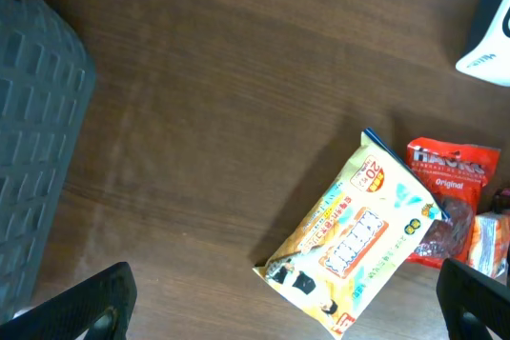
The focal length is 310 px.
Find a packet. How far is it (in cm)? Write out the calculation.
Position in the image: (360, 230)
Edges: (294, 304), (408, 168)
Size in pixels = √((408 − 294)² + (304 − 168)²) = 177 px
True size ≈ 19.9 cm
Depth = focal length × true size / size in pixels = 310 × 19.9 / 177 = 34.9 cm
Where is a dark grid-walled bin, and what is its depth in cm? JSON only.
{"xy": [38, 70], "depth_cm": 23.7}
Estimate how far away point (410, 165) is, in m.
0.365
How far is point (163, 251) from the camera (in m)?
0.366
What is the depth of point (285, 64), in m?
0.373
